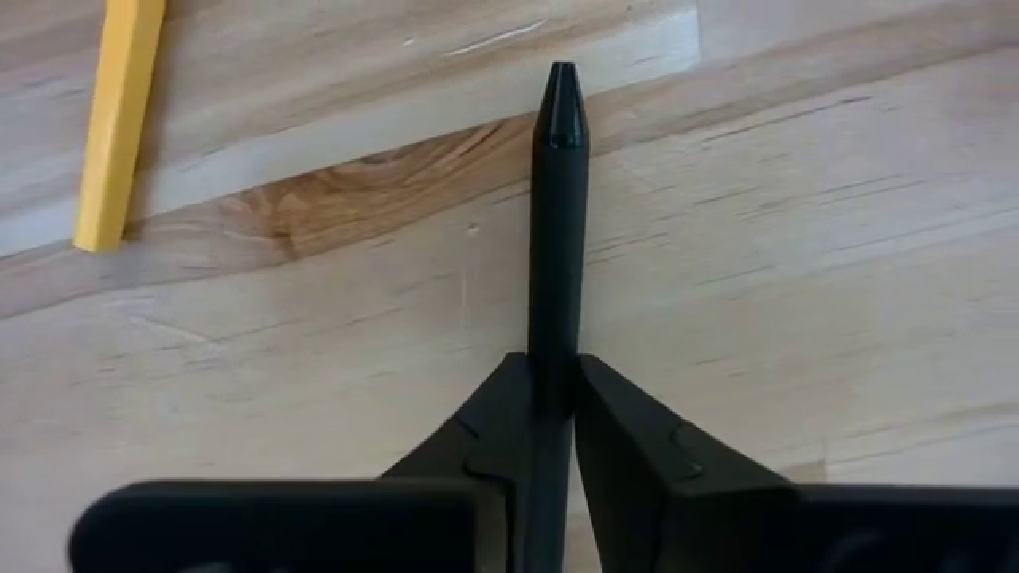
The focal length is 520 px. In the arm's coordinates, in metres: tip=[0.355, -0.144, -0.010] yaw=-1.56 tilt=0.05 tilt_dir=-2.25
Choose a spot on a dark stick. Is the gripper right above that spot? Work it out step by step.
Dark stick: pixel (558, 164)
Where the gripper would land: (560, 377)
Gap right in the picture ≈ -0.003 m
Gap up in the picture ≈ 0.045 m
Picture right, in the arm's axes = (cos(yaw), sin(yaw)) = (cos(-1.56), sin(-1.56)) = (0.011, -1.000)
Picture up, in the arm's axes = (-sin(yaw), cos(yaw)) = (1.000, 0.011)
Move = gap right × picture right + gap up × picture up = -0.003 × (0.011, -1.000) + 0.045 × (1.000, 0.011) = (0.045, 0.003) m
Goal = tip + move = (0.355, -0.144) + (0.045, 0.003) = (0.400, -0.141) m
Distance to move = √(0.045² + 0.003²) = 0.045 m
Lined up (within 0.02 m)? 0.045 ≥ 0.02, so no
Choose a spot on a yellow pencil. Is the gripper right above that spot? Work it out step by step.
Yellow pencil: pixel (132, 24)
Where the gripper would land: (560, 377)
Gap right in the picture ≈ -0.069 m
Gap up in the picture ≈ 0.068 m
Picture right, in the arm's axes = (cos(yaw), sin(yaw)) = (cos(-1.56), sin(-1.56)) = (0.011, -1.000)
Picture up, in the arm's axes = (-sin(yaw), cos(yaw)) = (1.000, 0.011)
Move = gap right × picture right + gap up × picture up = -0.069 × (0.011, -1.000) + 0.068 × (1.000, 0.011) = (0.067, 0.070) m
Goal = tip + move = (0.355, -0.144) + (0.067, 0.070) = (0.422, -0.074) m
Distance to move = √(0.067² + 0.070²) = 0.097 m
Lined up (within 0.02 m)? 0.097 ≥ 0.02, so no
